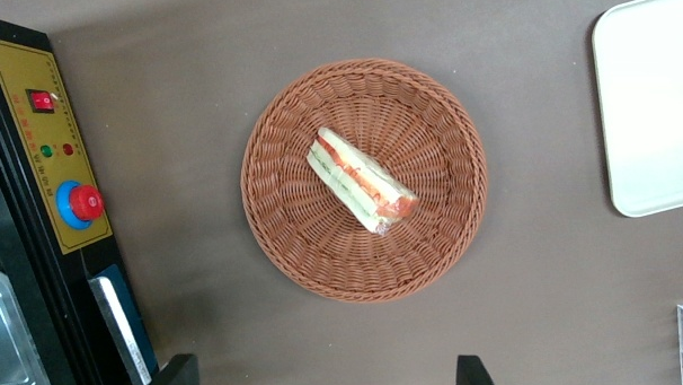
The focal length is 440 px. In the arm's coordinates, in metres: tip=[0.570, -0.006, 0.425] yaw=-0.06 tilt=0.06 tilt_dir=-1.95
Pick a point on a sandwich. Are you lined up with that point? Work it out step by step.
Sandwich: pixel (361, 180)
Going straight down, the gripper lands at: (355, 206)
Error right in the picture ≈ 0.005 m
Error up in the picture ≈ 0.026 m
Picture right, in the arm's axes = (cos(yaw), sin(yaw)) = (cos(-0.06), sin(-0.06)) = (0.998, -0.060)
Picture up, in the arm's axes = (-sin(yaw), cos(yaw)) = (0.060, 0.998)
Move = error right × picture right + error up × picture up = 0.005 × (0.998, -0.060) + 0.026 × (0.060, 0.998) = (0.007, 0.026) m
New position = tip + move = (0.570, -0.006) + (0.007, 0.026) = (0.577, 0.020) m
Length of the move = √(0.007² + 0.026²) = 0.027 m
Lined up (within 0.02 m)? 0.027 ≥ 0.02, so no
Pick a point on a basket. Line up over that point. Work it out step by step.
Basket: pixel (281, 239)
Going straight down, the gripper lands at: (355, 206)
Error right in the picture ≈ -0.099 m
Error up in the picture ≈ -0.057 m
Picture right, in the arm's axes = (cos(yaw), sin(yaw)) = (cos(-0.06), sin(-0.06)) = (0.998, -0.060)
Picture up, in the arm's axes = (-sin(yaw), cos(yaw)) = (0.060, 0.998)
Move = error right × picture right + error up × picture up = -0.099 × (0.998, -0.060) + (-0.057) × (0.060, 0.998) = (-0.102, -0.051) m
New position = tip + move = (0.570, -0.006) + (-0.102, -0.051) = (0.468, -0.057) m
Length of the move = √((-0.102)² + (-0.051)²) = 0.114 m
Lined up before moving (within 0.02 m)? 0.114 ≥ 0.02, so no
